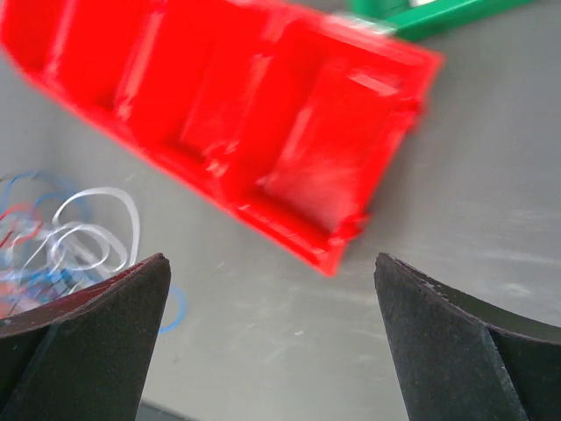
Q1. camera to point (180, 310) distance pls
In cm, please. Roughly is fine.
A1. about 41 centimeters

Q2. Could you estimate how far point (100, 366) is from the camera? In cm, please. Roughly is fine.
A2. about 9 centimeters

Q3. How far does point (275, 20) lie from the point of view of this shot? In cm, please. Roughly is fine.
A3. about 26 centimeters

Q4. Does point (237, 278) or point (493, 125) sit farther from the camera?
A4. point (237, 278)

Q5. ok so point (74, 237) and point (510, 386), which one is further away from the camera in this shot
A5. point (74, 237)

